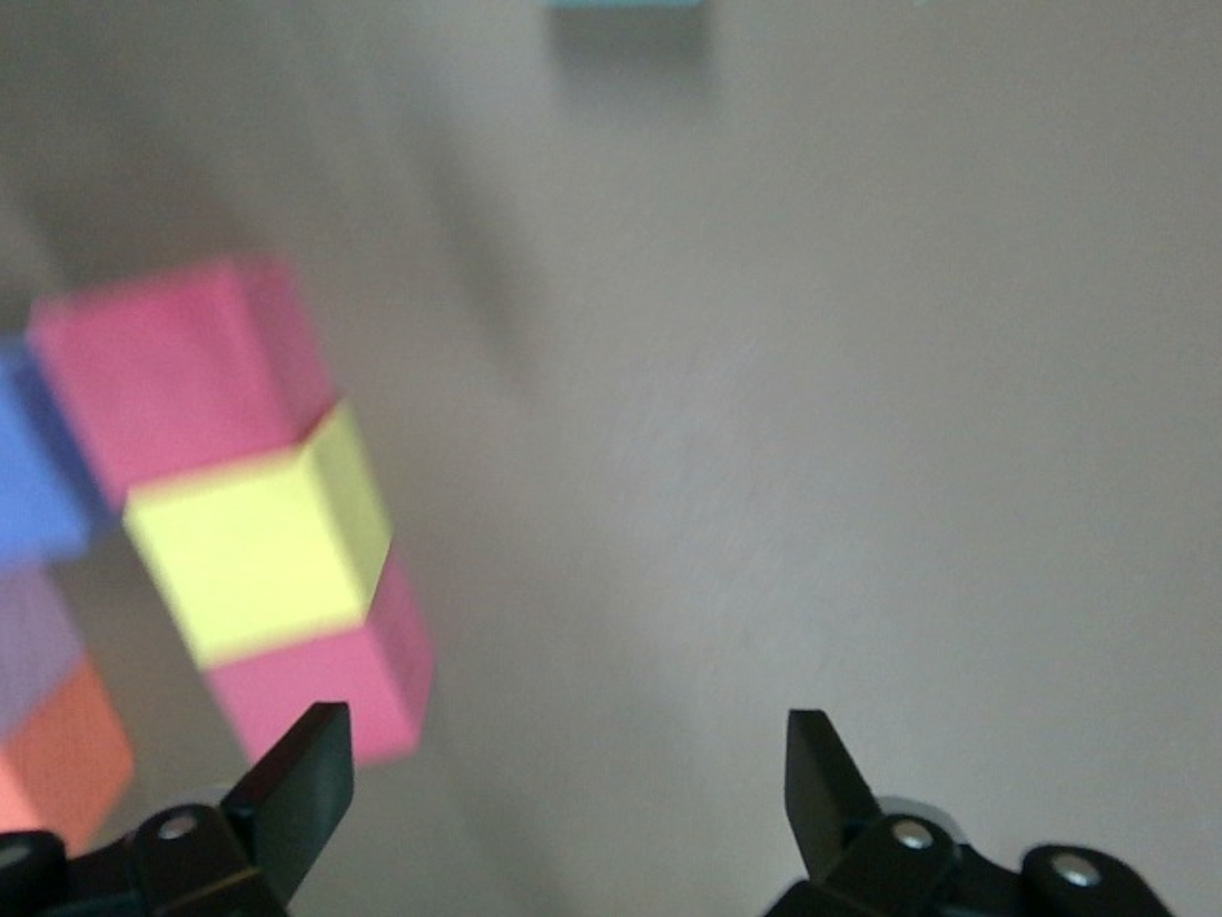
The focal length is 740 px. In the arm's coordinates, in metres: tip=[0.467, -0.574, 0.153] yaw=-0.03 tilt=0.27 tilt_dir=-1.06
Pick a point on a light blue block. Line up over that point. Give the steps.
Light blue block: at (52, 507)
Going straight down, the gripper lands at: (539, 499)
Gap right in the image ≈ -0.154 m
Gap up in the image ≈ 0.030 m
Image right, in the arm's axes = (cos(yaw), sin(yaw)) = (cos(-0.03), sin(-0.03)) = (1.000, -0.030)
Image up, in the arm's axes = (-sin(yaw), cos(yaw)) = (0.030, 1.000)
Move = gap right · image right + gap up · image up = -0.154 · (1.000, -0.030) + 0.030 · (0.030, 1.000) = (-0.153, 0.035) m
Goal = tip + move = (0.467, -0.574) + (-0.153, 0.035) = (0.314, -0.539) m
Length of the move = √((-0.153)² + 0.035²) = 0.157 m
Lined up before moving (within 0.02 m)? 0.157 ≥ 0.02, so no
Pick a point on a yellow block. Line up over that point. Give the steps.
Yellow block: at (264, 549)
Going straight down, the gripper lands at: (539, 499)
Gap right in the image ≈ -0.092 m
Gap up in the image ≈ 0.011 m, after correcting for the viewing angle (in raw pixels, the point is below the landing spot)
Image right, in the arm's axes = (cos(yaw), sin(yaw)) = (cos(-0.03), sin(-0.03)) = (1.000, -0.030)
Image up, in the arm's axes = (-sin(yaw), cos(yaw)) = (0.030, 1.000)
Move = gap right · image right + gap up · image up = -0.092 · (1.000, -0.030) + 0.011 · (0.030, 1.000) = (-0.092, 0.014) m
Goal = tip + move = (0.467, -0.574) + (-0.092, 0.014) = (0.375, -0.560) m
Length of the move = √((-0.092)² + 0.014²) = 0.093 m
Lined up before moving (within 0.02 m)? 0.093 ≥ 0.02, so no
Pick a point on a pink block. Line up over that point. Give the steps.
Pink block: at (180, 371)
Going straight down, the gripper lands at: (539, 499)
Gap right in the image ≈ -0.107 m
Gap up in the image ≈ 0.071 m
Image right, in the arm's axes = (cos(yaw), sin(yaw)) = (cos(-0.03), sin(-0.03)) = (1.000, -0.030)
Image up, in the arm's axes = (-sin(yaw), cos(yaw)) = (0.030, 1.000)
Move = gap right · image right + gap up · image up = -0.107 · (1.000, -0.030) + 0.071 · (0.030, 1.000) = (-0.105, 0.074) m
Goal = tip + move = (0.467, -0.574) + (-0.105, 0.074) = (0.362, -0.500) m
Length of the move = √((-0.105)² + 0.074²) = 0.128 m
Lined up before moving (within 0.02 m)? 0.128 ≥ 0.02, so no
